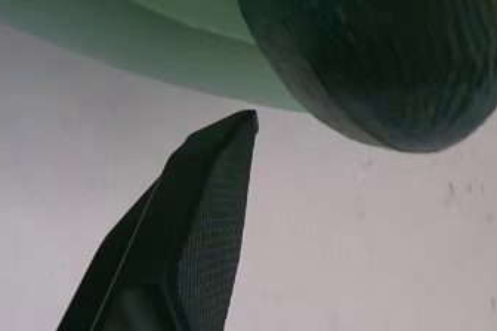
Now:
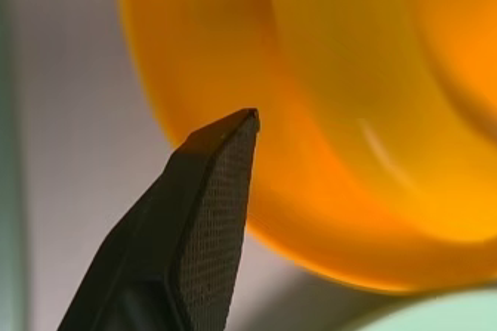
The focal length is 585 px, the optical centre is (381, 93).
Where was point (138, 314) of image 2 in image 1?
on the gripper
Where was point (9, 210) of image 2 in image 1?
out of view
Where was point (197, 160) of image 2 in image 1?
on the gripper
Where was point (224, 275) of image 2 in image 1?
on the gripper
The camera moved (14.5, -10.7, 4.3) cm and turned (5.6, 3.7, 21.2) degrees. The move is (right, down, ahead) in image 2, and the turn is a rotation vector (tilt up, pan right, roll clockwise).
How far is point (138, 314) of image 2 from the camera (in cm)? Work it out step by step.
Same point in image 1: it moves with the camera, so can't triangulate
Estimated depth ≈ 7.8 cm
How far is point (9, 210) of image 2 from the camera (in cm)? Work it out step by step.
Same point in image 1: out of view, so can't triangulate
Estimated depth ≈ 15.0 cm
